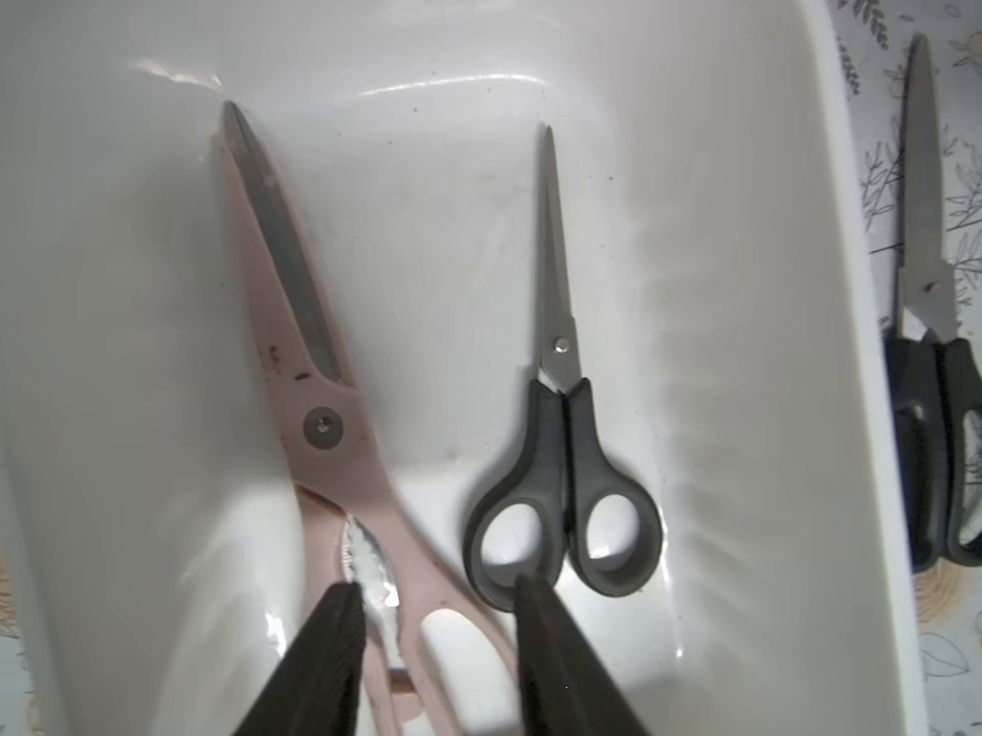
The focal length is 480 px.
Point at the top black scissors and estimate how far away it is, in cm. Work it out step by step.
Location: (938, 387)
Opposite edges: (911, 49), (978, 565)
Apparent span = sqrt((978 - 911)^2 + (565 - 49)^2) = 520 px
Actual span: about 17.3 cm
Distance from the camera = focal length * actual span / apparent span = 480 * 17.3 / 520 = 16.0 cm
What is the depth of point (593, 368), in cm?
15.4
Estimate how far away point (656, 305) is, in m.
0.149
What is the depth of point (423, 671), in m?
0.144
